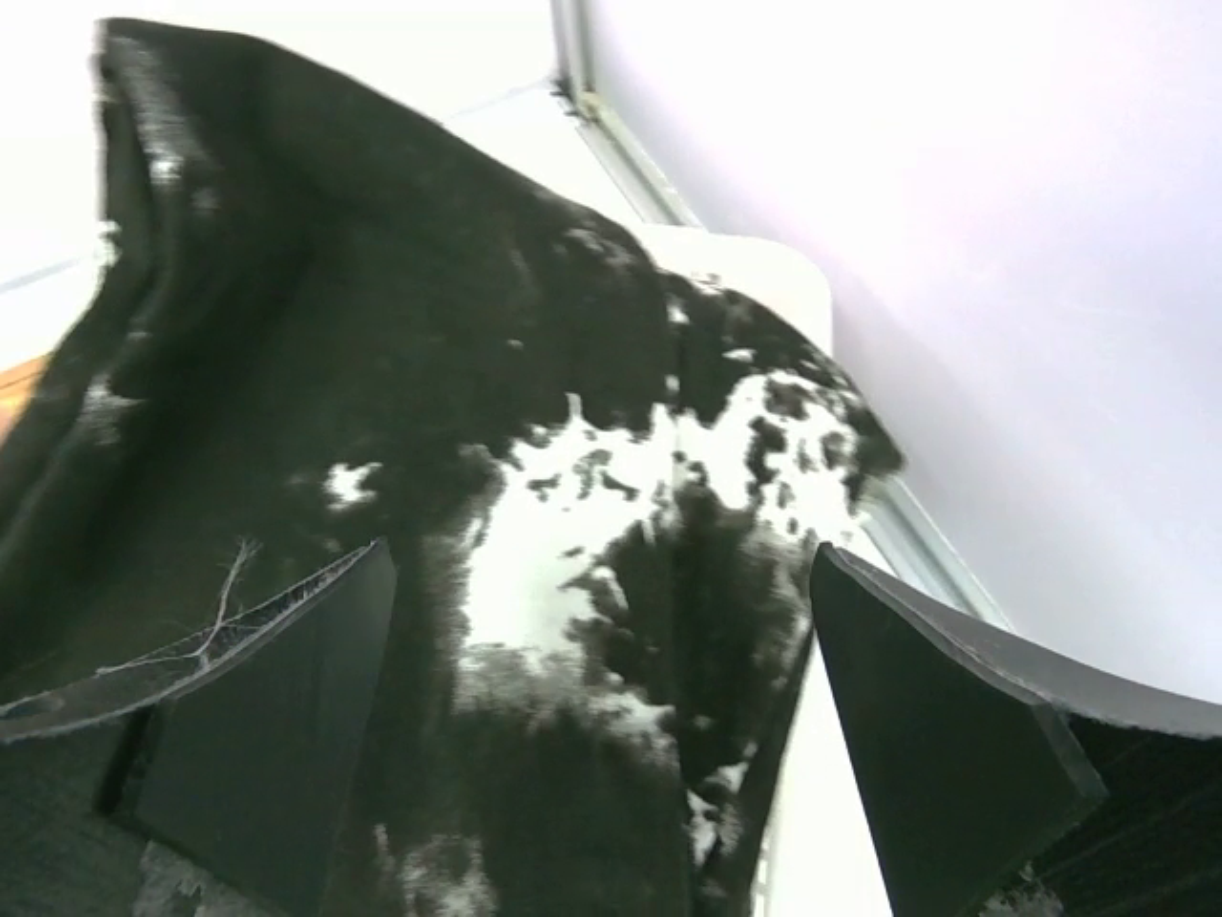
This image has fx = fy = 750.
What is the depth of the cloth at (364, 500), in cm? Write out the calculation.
Actual span: about 21.3 cm
Edges: (39, 390), (807, 651)
Span in the image = sqrt((807 - 39)^2 + (651 - 390)^2) = 811 px
Distance = focal length * actual span / span in the image = 750 * 21.3 / 811 = 19.7 cm
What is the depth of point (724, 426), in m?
0.25
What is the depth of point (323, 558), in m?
0.20
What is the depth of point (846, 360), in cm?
44.8
